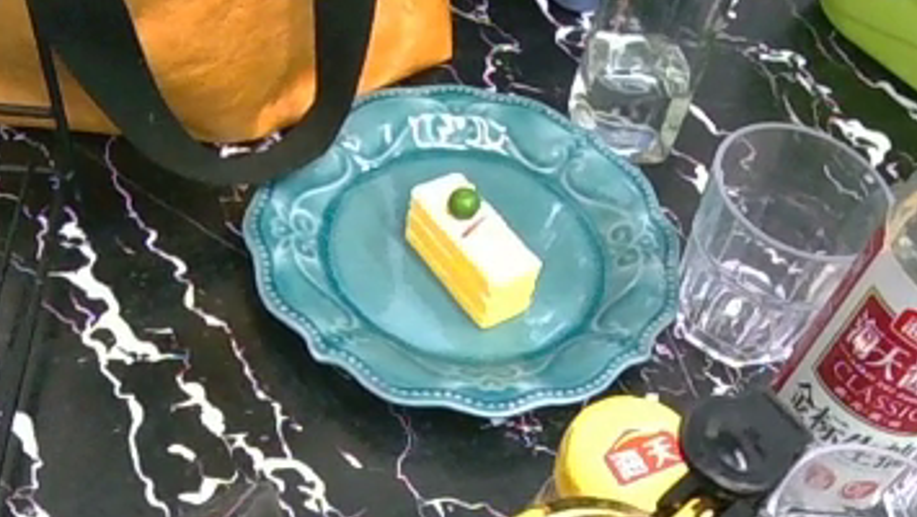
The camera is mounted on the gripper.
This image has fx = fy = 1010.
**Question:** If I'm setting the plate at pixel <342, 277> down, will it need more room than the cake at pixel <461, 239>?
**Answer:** Yes

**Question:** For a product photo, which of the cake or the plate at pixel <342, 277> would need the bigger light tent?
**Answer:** The plate

